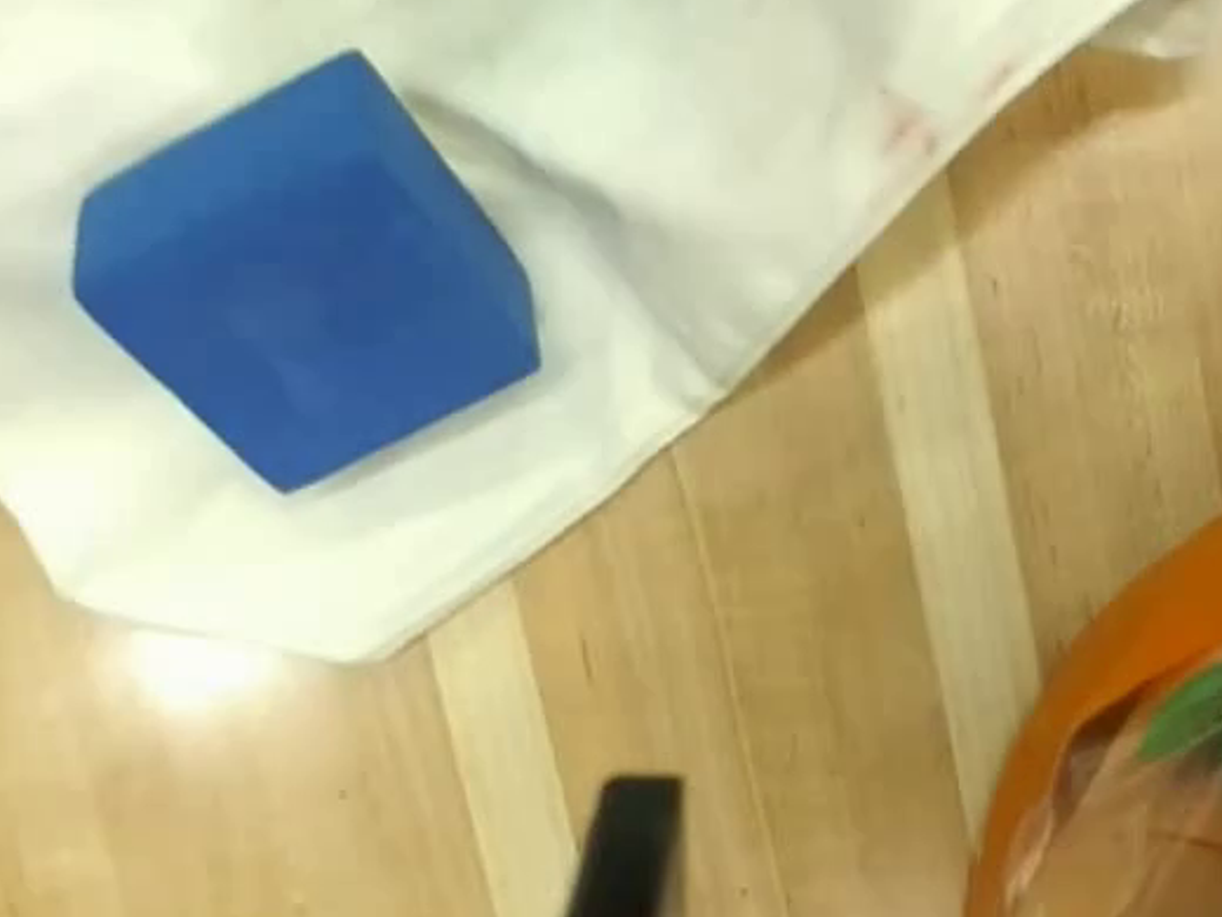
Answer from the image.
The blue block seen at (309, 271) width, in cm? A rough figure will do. 8cm
